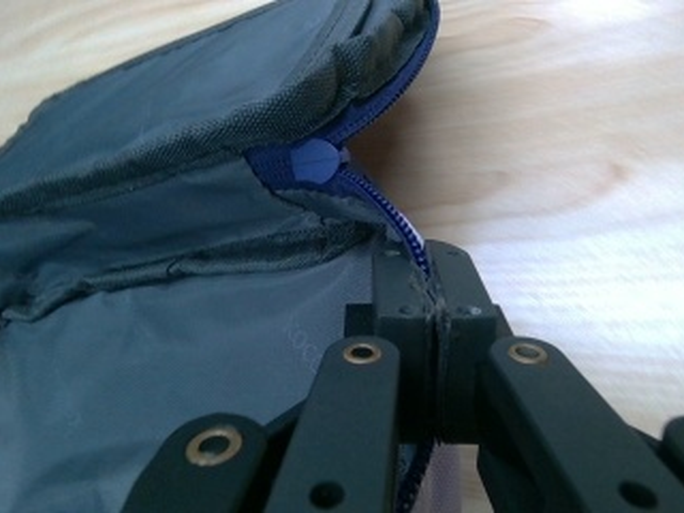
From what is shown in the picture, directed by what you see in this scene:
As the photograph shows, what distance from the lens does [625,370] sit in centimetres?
11.5

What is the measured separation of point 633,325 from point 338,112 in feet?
0.309

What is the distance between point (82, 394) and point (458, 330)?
5.98 inches

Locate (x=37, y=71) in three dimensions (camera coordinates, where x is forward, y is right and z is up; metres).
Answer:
(0.291, -0.181, 0.110)

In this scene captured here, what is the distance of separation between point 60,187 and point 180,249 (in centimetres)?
4.1

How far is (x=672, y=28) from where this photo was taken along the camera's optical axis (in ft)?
0.441

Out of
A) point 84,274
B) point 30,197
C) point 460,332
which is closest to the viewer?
point 460,332

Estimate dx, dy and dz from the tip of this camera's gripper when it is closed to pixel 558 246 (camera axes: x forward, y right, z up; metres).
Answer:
(0.020, 0.046, 0.009)

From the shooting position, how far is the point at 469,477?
10.2 centimetres

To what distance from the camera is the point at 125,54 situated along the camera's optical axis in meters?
0.256

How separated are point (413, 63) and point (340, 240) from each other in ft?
0.177

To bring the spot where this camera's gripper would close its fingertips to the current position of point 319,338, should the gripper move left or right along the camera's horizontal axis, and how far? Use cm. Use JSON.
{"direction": "left", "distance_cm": 2.4}

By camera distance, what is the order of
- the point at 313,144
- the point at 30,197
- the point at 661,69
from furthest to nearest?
the point at 30,197
the point at 661,69
the point at 313,144

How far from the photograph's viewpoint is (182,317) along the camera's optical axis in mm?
169

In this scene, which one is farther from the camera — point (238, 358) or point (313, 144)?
point (238, 358)

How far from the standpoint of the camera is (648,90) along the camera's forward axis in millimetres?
132

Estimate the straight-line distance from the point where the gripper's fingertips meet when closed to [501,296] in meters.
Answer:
0.038

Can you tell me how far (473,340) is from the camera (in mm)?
77

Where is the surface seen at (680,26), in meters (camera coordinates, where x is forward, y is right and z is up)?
(0.134, 0.104, 0.071)

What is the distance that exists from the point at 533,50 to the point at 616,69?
0.092 feet

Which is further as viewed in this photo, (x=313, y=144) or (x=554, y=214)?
(x=554, y=214)

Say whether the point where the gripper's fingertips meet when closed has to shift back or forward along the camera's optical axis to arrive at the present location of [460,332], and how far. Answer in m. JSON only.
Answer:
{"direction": "back", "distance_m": 0.035}

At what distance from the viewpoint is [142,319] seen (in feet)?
0.578

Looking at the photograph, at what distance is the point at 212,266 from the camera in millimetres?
167

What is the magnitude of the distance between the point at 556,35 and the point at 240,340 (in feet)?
0.478

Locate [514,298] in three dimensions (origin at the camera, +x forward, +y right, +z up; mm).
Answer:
(133, 51, -12)

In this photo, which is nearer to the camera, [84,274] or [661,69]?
[661,69]
